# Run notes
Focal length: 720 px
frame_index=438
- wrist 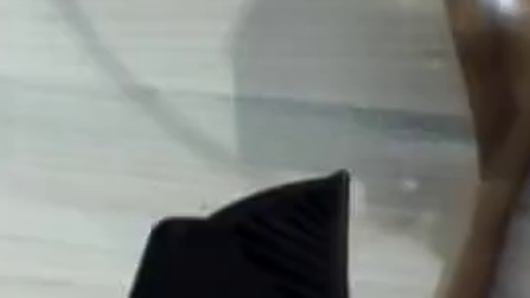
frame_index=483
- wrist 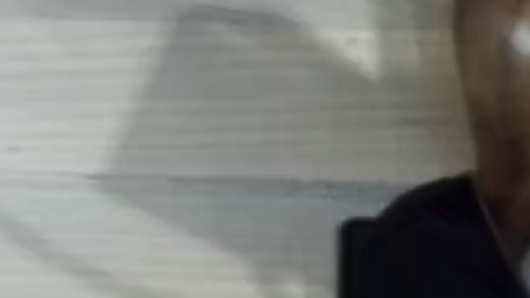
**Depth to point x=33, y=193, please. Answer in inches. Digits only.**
8.8

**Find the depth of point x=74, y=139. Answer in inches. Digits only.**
8.4

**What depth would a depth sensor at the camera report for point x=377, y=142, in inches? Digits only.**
7.9

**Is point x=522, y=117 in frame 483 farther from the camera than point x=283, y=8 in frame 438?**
No.

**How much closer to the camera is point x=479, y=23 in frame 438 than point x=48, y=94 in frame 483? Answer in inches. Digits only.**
1.2

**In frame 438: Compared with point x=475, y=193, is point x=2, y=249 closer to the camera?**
No.

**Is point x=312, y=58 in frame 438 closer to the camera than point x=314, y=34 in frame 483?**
No.

